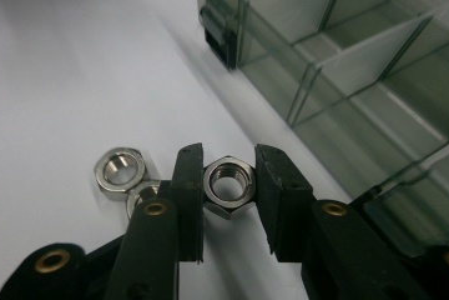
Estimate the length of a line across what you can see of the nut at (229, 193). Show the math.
True size ≈ 2.1 cm
Edge pixels: (229, 156), (229, 219)
Size in pixels = 219 − 156 = 63 px
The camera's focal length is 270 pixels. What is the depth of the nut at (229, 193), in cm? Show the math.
Distance from the camera = focal length × true size ÷ size in pixels = 270 × 2.1 ÷ 63 = 9.0 cm
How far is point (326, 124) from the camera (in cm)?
10.8
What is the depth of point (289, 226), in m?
0.070
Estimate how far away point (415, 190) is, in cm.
8.1
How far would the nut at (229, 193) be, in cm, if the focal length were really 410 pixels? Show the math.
Distance from the camera = focal length × true size ÷ size in pixels = 410 × 2.1 ÷ 63 = 13.7 cm
